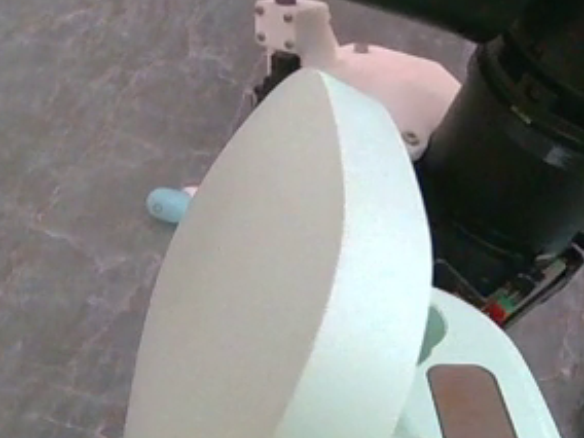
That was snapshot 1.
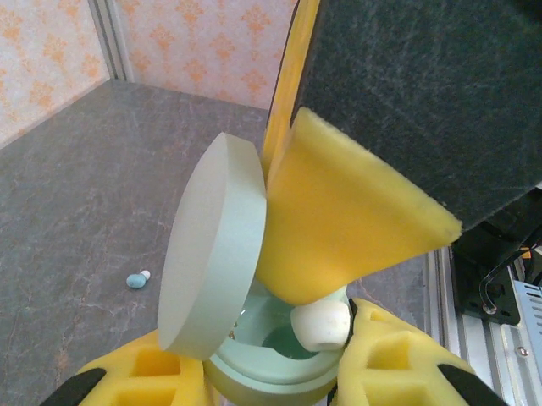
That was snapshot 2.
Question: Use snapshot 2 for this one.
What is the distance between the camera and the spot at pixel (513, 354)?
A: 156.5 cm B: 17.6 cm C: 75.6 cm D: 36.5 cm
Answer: D

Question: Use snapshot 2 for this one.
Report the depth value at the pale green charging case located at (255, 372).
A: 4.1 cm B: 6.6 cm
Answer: B

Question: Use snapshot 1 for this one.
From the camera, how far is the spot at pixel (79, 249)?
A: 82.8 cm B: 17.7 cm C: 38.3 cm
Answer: C

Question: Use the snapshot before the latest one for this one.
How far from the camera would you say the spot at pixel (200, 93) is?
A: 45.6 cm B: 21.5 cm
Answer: A

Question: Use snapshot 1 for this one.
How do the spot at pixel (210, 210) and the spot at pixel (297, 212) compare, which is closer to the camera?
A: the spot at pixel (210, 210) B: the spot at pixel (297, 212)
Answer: B

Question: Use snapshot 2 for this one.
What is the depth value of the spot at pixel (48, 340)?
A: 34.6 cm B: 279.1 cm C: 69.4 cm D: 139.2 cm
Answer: A

